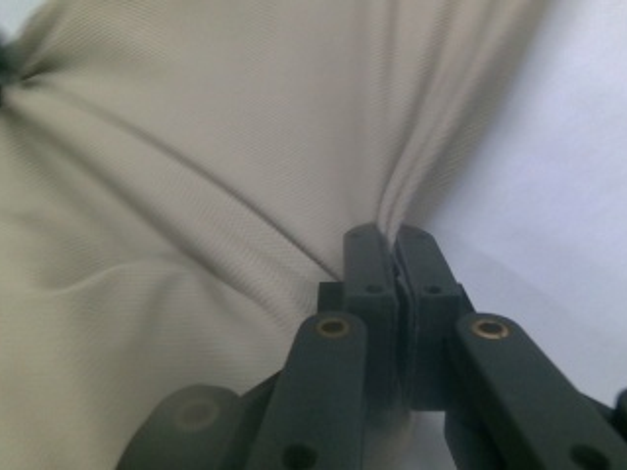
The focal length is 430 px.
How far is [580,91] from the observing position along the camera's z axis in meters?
0.127

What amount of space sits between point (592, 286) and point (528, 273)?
0.052ft

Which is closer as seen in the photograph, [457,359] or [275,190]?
[457,359]

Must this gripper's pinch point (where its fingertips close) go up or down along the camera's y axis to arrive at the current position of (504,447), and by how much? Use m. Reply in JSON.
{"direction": "down", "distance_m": 0.020}

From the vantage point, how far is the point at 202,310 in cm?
12.9

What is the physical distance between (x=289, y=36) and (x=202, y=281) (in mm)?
88

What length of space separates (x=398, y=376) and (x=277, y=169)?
7.7cm

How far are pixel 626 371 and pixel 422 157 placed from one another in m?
0.074

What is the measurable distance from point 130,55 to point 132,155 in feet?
0.149

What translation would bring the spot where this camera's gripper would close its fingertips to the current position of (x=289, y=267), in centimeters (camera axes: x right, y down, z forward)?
(-2.4, 0.3, 1.2)

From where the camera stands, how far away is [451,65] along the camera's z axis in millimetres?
122

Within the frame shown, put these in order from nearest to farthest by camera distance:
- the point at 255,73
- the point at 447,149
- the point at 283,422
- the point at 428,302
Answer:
the point at 283,422
the point at 428,302
the point at 447,149
the point at 255,73

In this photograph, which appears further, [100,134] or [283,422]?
[100,134]

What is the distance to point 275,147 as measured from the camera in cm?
13.7

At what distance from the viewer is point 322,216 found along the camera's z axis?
0.127 metres

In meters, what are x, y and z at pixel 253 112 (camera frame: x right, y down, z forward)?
(-0.019, -0.040, 0.142)

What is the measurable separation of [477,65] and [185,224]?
0.101 meters

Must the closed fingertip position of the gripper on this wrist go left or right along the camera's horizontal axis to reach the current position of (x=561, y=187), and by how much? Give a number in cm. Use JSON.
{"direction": "right", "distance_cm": 5.4}

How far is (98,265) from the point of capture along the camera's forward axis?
146 mm

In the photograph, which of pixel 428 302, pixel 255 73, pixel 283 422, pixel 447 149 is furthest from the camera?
pixel 255 73

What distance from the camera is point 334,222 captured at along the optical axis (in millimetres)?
125

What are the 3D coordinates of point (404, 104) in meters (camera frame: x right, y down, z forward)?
(0.027, -0.039, 0.124)

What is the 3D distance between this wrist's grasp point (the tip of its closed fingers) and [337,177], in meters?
0.031

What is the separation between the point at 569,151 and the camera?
0.121m

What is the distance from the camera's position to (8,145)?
168 millimetres

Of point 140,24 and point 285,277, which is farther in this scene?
point 140,24

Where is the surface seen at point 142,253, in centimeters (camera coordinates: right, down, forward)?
(-5.7, 0.6, 14.6)
